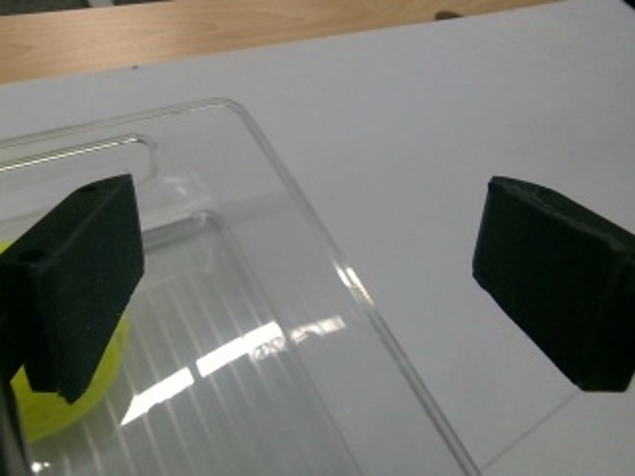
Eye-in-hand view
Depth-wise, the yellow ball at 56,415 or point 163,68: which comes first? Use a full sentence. Of the yellow ball at 56,415 and point 163,68, the shallower in depth is the yellow ball at 56,415.
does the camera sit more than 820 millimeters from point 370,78 no
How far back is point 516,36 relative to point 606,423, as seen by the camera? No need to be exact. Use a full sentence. With point 606,423 set to zero depth, point 516,36 sits at 207 millimeters.
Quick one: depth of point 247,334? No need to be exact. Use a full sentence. The z-distance from the camera to point 247,334 is 194 millimeters.
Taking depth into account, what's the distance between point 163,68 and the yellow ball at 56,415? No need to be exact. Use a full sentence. The real-world distance between point 163,68 and the yellow ball at 56,415 is approximately 224 millimeters.
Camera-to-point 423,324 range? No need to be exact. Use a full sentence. The camera is separated from point 423,324 by 228 millimeters.
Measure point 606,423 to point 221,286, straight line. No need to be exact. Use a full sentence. Taking depth into account, point 606,423 and point 221,286 are 208 millimeters apart.
